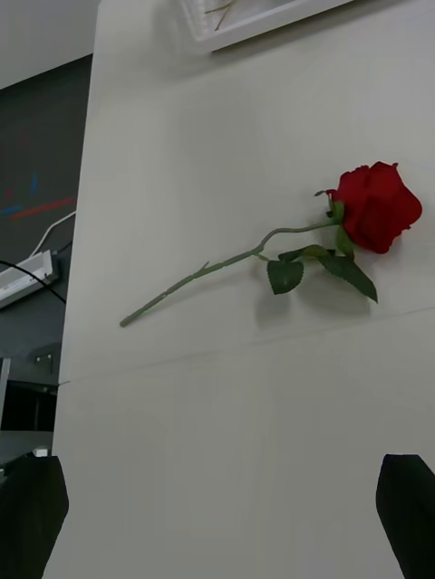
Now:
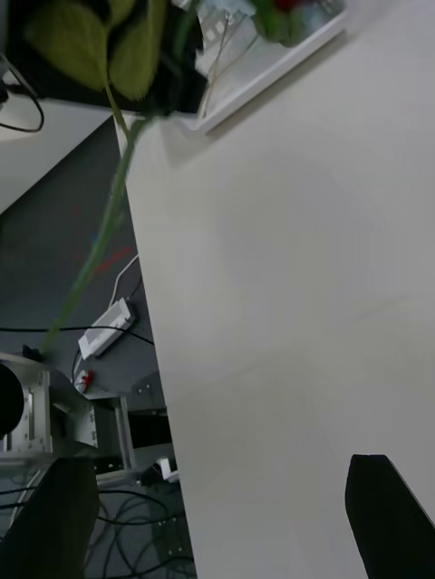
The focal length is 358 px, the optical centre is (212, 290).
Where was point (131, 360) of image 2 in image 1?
[39, 322]
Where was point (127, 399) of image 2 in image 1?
[12, 363]
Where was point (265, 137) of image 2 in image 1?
[285, 76]
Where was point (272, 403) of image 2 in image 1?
[217, 414]
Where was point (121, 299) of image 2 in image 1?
[47, 252]
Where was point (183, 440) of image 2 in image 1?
[70, 439]
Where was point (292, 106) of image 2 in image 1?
[328, 50]
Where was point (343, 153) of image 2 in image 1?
[384, 116]
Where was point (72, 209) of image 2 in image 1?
[19, 138]
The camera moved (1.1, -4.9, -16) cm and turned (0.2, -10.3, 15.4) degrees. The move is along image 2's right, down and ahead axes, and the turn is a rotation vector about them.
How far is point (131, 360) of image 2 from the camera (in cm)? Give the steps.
In image 1: (39, 322)
Lens distortion: small
With the camera's turn undone = (39, 322) rotated by (-0.2, 10.3, -15.4) degrees = (126, 355)
Parallax in x = 126 − 131 = -5 px, too small to triangulate
Estimated depth ≈ 163.6 cm
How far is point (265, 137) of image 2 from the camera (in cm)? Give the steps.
In image 1: (285, 76)
Lens distortion: small
With the camera's turn undone = (285, 76) rotated by (-0.2, 10.3, -15.4) degrees = (291, 48)
Parallax in y = 48 − 137 = -89 px
Pixels from centre = 48 − 290 = -242 px
Depth = (focal length × move down − pixels from centre × move ahead) / parallax = (358 × (-4.9) − (-242) × (-16)) / (-89) = (-1754.2 − 3872) / (-89) = -5626.2 / (-89) = 63.2 cm
